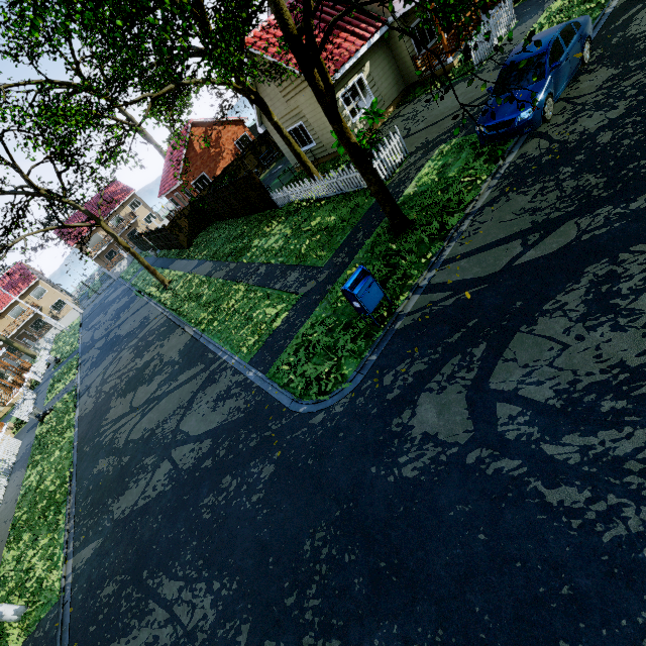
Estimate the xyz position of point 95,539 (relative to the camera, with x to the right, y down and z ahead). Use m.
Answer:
(-6.13, 5.83, 8.70)

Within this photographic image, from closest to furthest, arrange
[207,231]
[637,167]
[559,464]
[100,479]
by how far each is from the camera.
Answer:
1. [559,464]
2. [637,167]
3. [100,479]
4. [207,231]

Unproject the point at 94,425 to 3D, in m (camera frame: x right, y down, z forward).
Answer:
(-10.09, 4.52, 14.25)

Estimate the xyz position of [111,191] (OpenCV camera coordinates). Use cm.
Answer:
(-3611, -2249, 5516)

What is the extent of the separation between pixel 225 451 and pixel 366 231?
25.5ft

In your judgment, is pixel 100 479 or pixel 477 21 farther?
pixel 477 21

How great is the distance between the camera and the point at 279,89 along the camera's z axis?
54.5 ft

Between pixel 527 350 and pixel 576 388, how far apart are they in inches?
34.5

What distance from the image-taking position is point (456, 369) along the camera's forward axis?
18.4 feet

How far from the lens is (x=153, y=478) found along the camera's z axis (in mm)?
8906

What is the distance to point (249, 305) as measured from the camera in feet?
40.4

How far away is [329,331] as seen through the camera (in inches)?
333

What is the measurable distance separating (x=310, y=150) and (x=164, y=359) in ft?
45.9

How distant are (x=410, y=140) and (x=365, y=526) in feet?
45.6

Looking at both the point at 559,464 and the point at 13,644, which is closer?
the point at 559,464

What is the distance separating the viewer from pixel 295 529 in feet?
18.0

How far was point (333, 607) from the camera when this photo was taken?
4422 millimetres

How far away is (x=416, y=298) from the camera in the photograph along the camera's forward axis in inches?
291

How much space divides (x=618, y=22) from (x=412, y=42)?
9246 mm

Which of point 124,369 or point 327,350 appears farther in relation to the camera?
point 124,369

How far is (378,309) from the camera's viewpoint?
26.0 ft

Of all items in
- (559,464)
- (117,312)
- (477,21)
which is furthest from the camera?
(117,312)

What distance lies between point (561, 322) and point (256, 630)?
21.7ft
